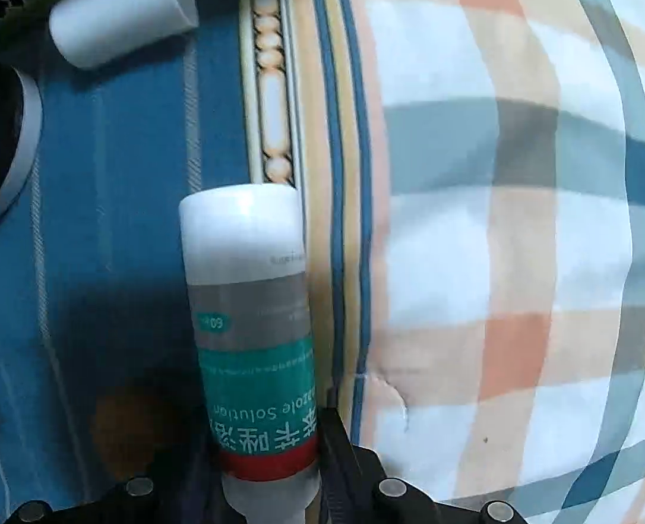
Input: Find a solution bottle. Give the pixel, then the depth in centimeters. Not visible? Then just say "None".
Output: (253, 331), 8.4 cm
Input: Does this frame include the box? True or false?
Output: false
Input: Say the depth of the surface at (315, 439). Tell me briefly.
Output: Estimated at 9.6 cm.
Input: So how far is the surface at (221, 219) from the surface at (383, 518)? Tell me briefly.
Output: About 7.6 cm.
